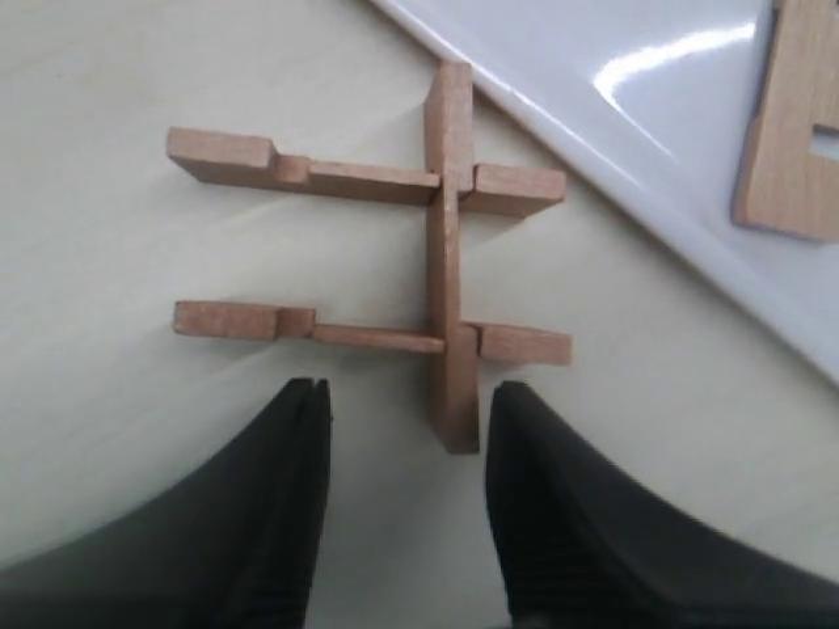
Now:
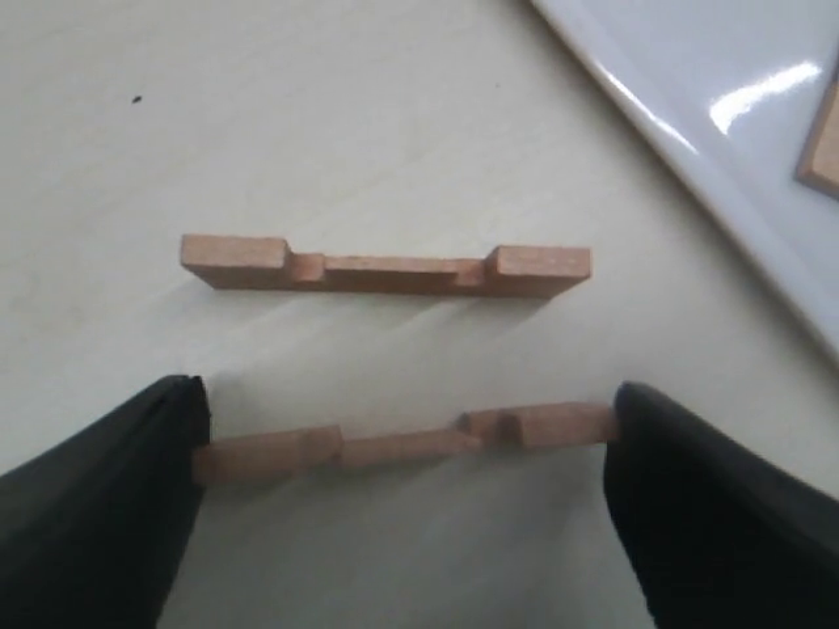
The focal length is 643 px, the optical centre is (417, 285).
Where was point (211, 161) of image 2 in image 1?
out of view
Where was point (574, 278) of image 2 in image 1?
moved
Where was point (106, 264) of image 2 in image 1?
[166, 56]
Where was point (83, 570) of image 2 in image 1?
on the gripper
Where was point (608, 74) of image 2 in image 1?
out of view
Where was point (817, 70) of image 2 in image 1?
out of view
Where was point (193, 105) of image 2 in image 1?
out of view
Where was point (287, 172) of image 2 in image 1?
out of view
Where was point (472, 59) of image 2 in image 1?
out of view
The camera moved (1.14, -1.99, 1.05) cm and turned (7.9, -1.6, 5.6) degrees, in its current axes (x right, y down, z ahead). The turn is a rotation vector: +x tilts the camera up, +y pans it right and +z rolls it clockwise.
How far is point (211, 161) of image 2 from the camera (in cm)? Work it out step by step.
Same point in image 1: out of view, so can't triangulate
Estimated depth: about 14.3 cm
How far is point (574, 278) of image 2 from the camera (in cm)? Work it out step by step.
Same point in image 1: it moved, so can't triangulate
Estimated depth: about 12.1 cm
